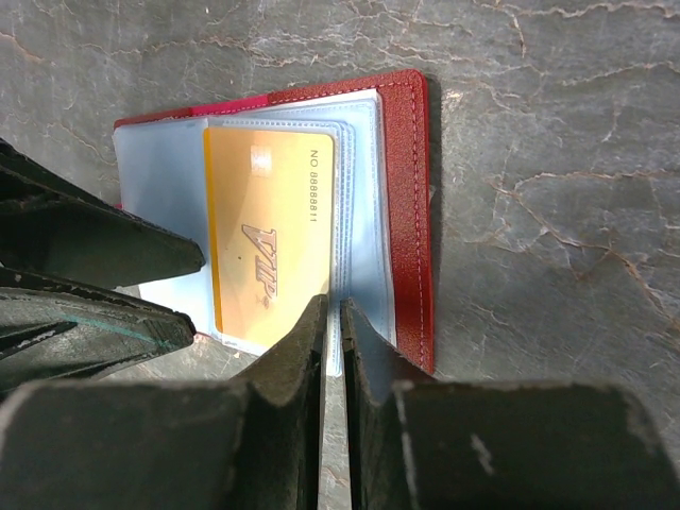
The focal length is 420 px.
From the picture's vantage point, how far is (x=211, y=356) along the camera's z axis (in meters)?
0.209

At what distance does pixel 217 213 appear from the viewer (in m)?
0.169

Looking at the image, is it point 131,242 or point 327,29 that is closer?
point 327,29

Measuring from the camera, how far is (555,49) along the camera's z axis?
107 millimetres

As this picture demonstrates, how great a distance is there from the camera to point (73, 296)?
0.125 meters

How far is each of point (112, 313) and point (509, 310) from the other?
123 mm

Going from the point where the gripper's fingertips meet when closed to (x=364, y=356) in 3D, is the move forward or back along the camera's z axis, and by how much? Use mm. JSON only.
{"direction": "back", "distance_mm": 59}

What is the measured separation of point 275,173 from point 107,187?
127 millimetres

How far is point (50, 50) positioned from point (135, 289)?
0.456 feet

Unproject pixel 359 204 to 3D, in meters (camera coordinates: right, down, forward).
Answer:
(0.007, -0.017, 0.137)

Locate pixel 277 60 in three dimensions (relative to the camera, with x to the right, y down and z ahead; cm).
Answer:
(-2.2, -7.2, 15.1)

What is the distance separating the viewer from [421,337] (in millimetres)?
142

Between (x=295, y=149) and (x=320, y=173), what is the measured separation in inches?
0.49

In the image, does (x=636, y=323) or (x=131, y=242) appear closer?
(x=636, y=323)

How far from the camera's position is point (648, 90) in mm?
100

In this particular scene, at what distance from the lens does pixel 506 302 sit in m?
0.128

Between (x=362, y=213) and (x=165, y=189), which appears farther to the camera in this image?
(x=165, y=189)

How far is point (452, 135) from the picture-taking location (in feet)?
0.412

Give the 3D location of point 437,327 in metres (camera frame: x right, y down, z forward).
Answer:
(0.034, 0.024, 0.142)

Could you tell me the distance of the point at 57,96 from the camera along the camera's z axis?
230 mm

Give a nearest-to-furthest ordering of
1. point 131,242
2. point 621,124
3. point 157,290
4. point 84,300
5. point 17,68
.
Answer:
point 621,124, point 84,300, point 131,242, point 157,290, point 17,68

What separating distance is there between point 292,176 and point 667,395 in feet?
0.421

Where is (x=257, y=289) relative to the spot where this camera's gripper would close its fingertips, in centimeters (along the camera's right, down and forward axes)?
(-3.0, -0.4, 1.7)

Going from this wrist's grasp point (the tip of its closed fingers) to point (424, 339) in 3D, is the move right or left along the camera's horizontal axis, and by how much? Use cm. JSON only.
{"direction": "right", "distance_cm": 3.1}

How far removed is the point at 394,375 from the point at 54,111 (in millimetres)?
254

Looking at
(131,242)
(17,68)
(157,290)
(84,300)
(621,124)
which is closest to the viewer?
(621,124)

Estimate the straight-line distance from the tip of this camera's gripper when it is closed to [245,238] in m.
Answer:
0.044
